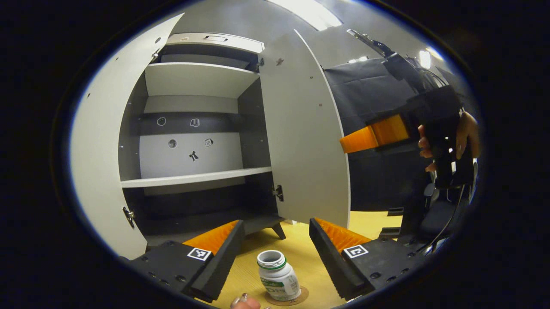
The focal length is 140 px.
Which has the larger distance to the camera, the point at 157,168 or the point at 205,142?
The point at 205,142

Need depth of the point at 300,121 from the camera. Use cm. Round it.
34 centimeters

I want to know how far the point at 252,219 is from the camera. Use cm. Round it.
46 centimeters

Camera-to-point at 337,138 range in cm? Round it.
26 centimeters

